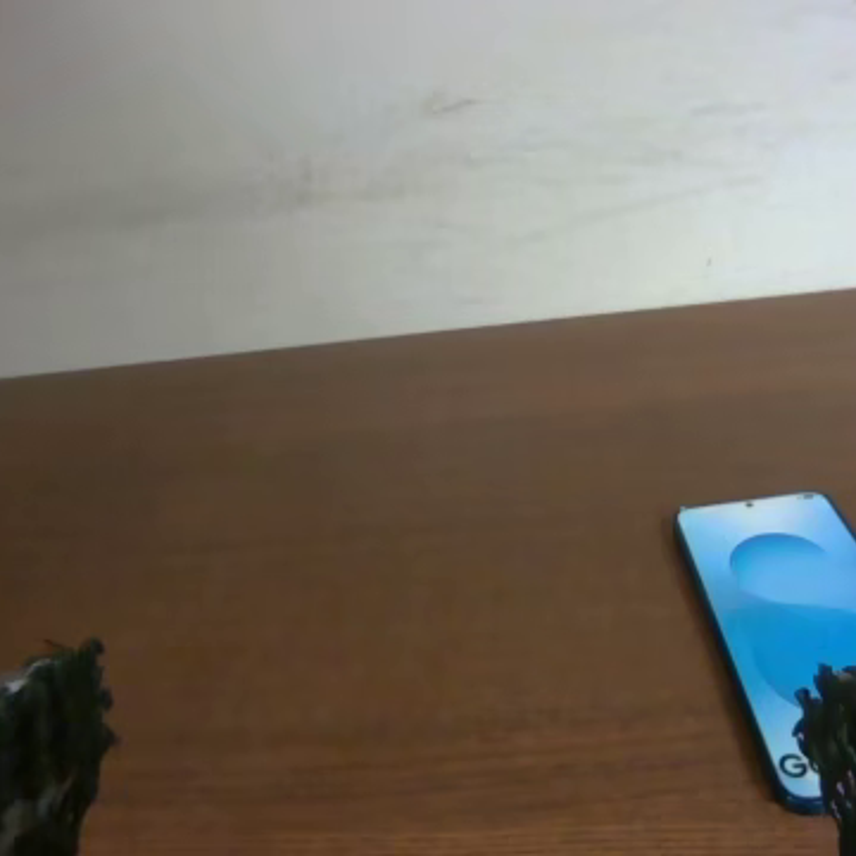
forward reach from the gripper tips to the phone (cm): 18.4
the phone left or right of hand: right
